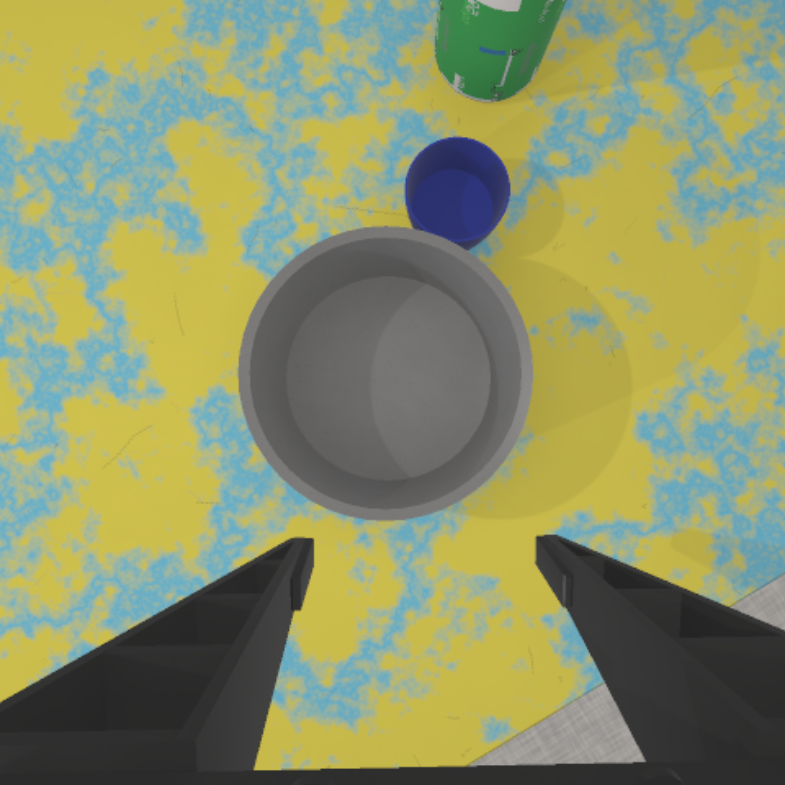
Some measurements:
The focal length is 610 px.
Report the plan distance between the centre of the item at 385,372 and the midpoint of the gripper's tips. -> 50 millimetres.
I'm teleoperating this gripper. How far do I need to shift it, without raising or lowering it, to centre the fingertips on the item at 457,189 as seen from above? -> 133 millimetres.
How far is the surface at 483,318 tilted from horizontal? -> 83°.
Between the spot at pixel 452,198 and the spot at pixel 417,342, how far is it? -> 73 millimetres.
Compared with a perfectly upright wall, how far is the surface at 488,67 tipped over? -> 0°.
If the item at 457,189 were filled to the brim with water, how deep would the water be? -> 29 millimetres.
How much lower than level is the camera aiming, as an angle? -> 89°.
